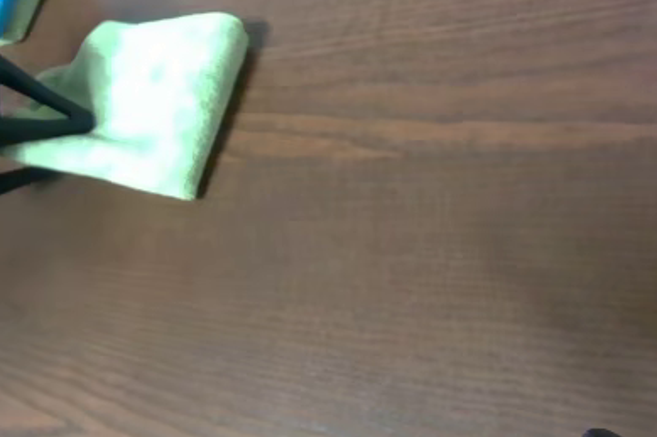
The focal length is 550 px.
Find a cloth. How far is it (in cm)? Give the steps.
Location: (149, 73)
Endpoints: (96, 177), (149, 22)
Span in pixels = √((149 - 96)² + (177 - 22)²) = 164 px
Actual span ≈ 11.6 cm
Depth = focal length · actual span / span in pixels = 550 · 11.6 / 164 = 38.9 cm
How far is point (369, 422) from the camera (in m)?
0.255
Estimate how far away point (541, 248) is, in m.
0.249
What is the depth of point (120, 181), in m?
0.355
